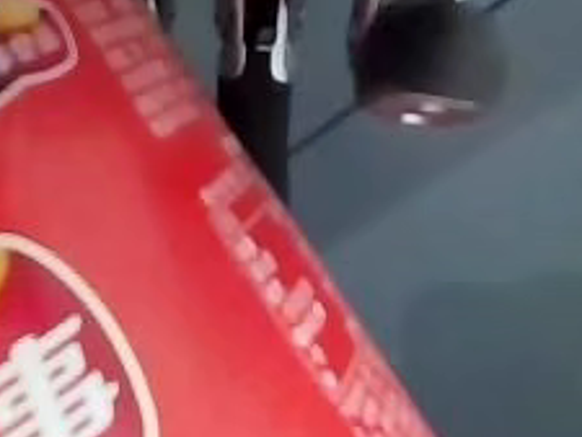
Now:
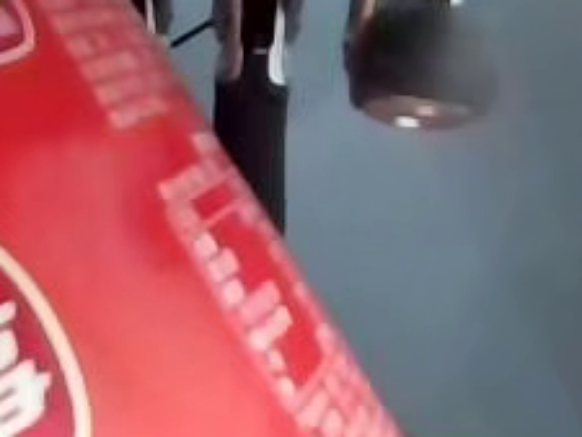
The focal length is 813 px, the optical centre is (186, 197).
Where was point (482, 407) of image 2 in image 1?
out of view
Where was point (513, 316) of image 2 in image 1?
out of view
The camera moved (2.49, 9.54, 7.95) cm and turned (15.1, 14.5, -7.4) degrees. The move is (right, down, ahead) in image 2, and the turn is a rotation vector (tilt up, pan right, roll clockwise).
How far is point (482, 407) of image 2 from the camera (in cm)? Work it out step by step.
Same point in image 1: out of view, so can't triangulate
Estimated depth ≈ 25.5 cm
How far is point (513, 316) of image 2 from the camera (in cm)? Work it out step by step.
Same point in image 1: out of view, so can't triangulate
Estimated depth ≈ 25.7 cm
